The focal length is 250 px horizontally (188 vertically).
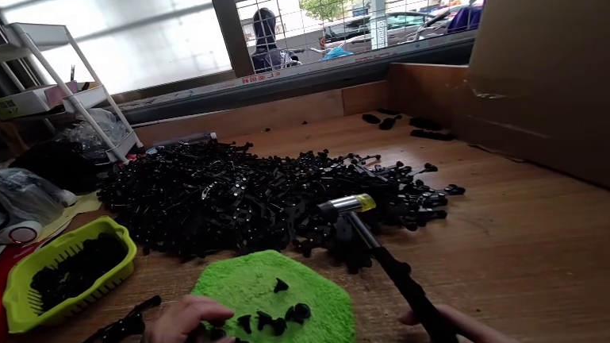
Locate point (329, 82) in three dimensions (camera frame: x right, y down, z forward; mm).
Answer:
(88, -396, 869)

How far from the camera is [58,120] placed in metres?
0.709

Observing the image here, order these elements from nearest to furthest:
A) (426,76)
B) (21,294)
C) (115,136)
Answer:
(21,294), (115,136), (426,76)

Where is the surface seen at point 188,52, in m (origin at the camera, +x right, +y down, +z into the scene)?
(-0.357, -0.518, 0.684)

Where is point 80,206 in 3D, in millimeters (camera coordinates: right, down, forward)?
(-567, 140, 536)

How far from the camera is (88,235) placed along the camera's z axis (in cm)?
40.9

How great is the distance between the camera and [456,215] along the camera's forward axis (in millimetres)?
499

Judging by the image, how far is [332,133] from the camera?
2.712ft

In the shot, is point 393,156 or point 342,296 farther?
point 393,156

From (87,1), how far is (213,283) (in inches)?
41.55

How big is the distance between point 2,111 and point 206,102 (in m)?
0.586

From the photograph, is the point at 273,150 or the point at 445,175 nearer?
the point at 445,175

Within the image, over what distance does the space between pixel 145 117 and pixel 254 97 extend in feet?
1.332

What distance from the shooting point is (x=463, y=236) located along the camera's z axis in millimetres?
467

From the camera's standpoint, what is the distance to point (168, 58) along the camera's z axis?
0.680 meters

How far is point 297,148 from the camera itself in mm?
738

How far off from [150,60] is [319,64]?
0.576 metres

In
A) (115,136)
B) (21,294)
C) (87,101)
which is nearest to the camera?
(21,294)

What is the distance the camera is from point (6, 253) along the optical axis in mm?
398

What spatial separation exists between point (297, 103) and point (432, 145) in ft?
1.356

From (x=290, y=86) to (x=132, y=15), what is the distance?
60.7 centimetres

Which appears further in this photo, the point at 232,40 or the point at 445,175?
the point at 232,40

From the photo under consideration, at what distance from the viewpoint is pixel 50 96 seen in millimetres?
429
